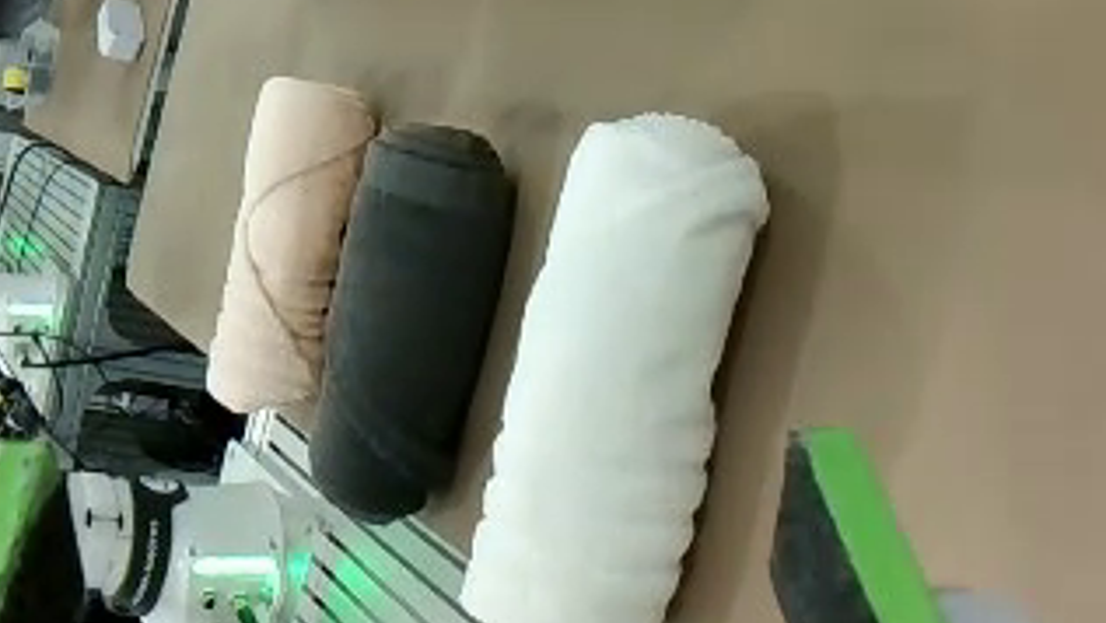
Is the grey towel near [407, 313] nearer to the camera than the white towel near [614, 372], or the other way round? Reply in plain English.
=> It looks like the white towel is nearer.
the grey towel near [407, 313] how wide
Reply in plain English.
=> Somewhere near 8.3 cm.
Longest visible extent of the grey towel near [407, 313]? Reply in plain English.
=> 21.1 cm, roughly.
